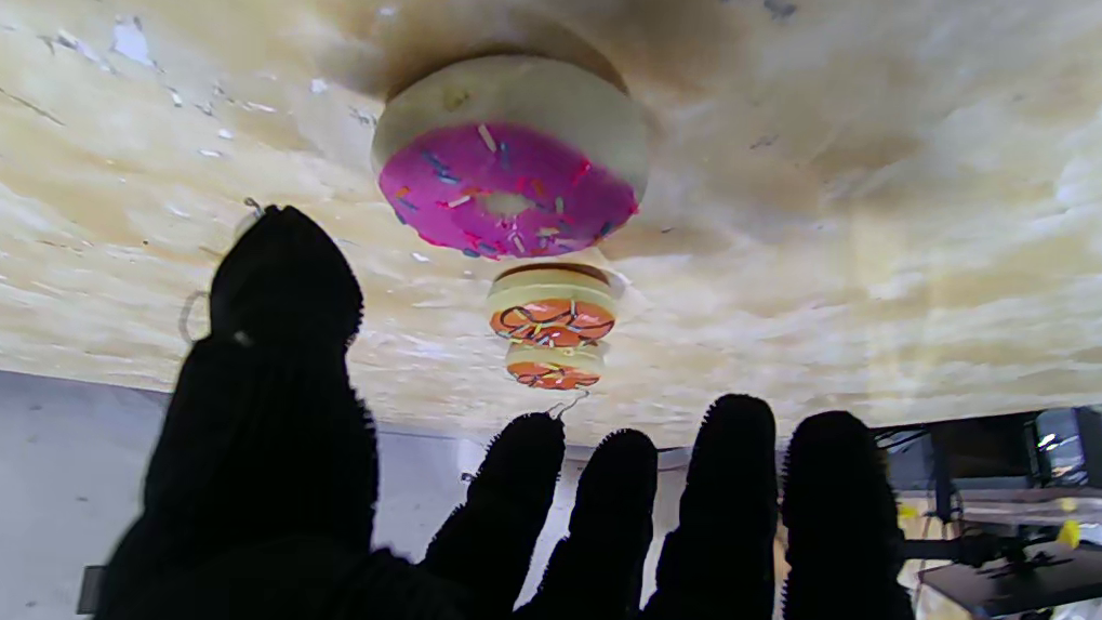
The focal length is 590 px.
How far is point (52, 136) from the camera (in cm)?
15.2
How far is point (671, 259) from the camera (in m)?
0.199
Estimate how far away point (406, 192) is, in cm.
12.8
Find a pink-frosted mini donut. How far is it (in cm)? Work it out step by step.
Position in the image: (499, 194)
Opposite edges: (385, 195), (629, 184)
Apparent size = sqrt((629 - 385)^2 + (195 - 184)^2) = 244 px
True size ≈ 5.3 cm
Depth = focal length * true size / apparent size = 590 * 5.3 / 244 = 12.8 cm
